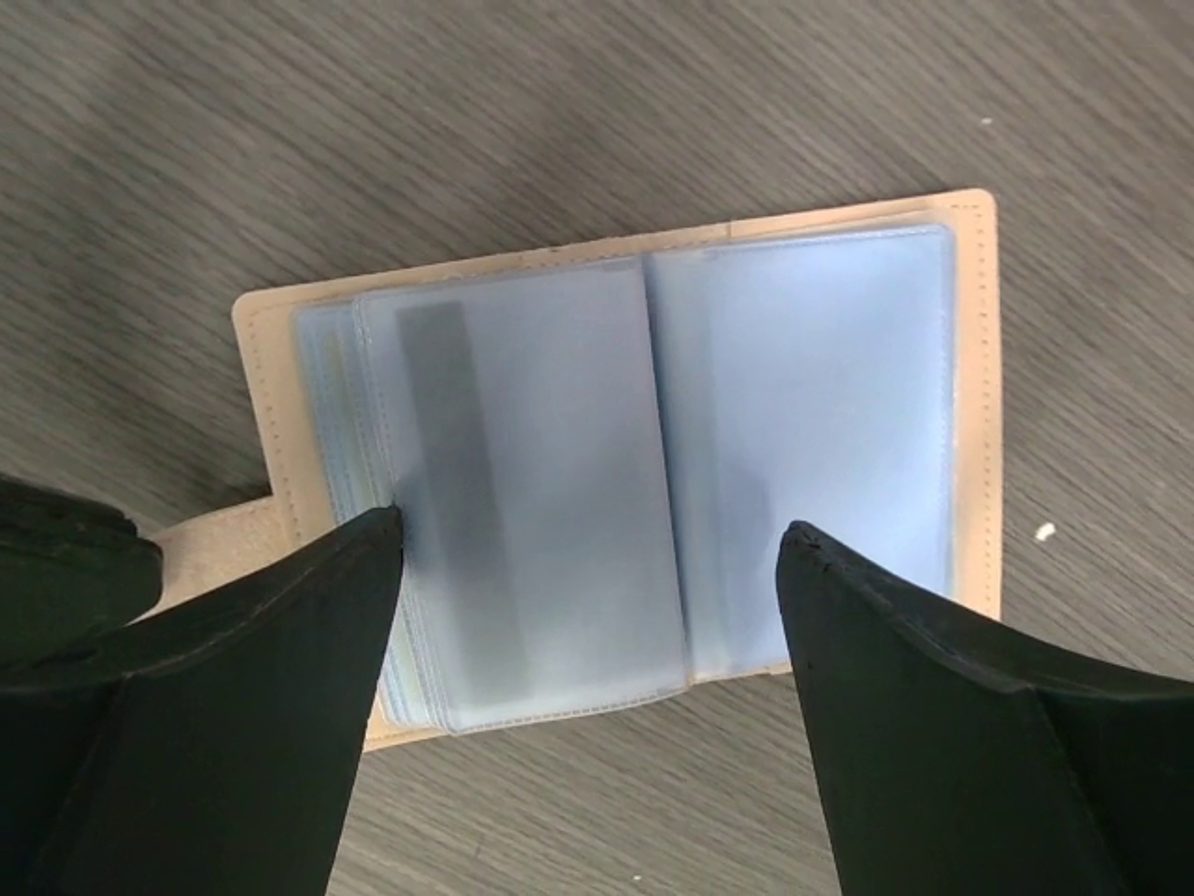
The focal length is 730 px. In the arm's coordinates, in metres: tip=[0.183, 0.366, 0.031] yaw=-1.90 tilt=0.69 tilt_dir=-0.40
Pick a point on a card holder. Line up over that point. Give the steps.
Card holder: at (803, 374)
Where the gripper would land: (585, 531)
Gap right in the image ≈ 0.045 m
Gap up in the image ≈ 0.032 m
Image right, in the arm's axes = (cos(yaw), sin(yaw)) = (cos(-1.90), sin(-1.90)) = (-0.323, -0.946)
Image up, in the arm's axes = (-sin(yaw), cos(yaw)) = (0.946, -0.323)
Move = gap right · image right + gap up · image up = 0.045 · (-0.323, -0.946) + 0.032 · (0.946, -0.323) = (0.016, -0.053) m
New position = tip + move = (0.183, 0.366) + (0.016, -0.053) = (0.199, 0.313) m
Distance to move = √(0.016² + (-0.053)²) = 0.055 m
Already lined up (within 0.02 m)? 0.055 ≥ 0.02, so no
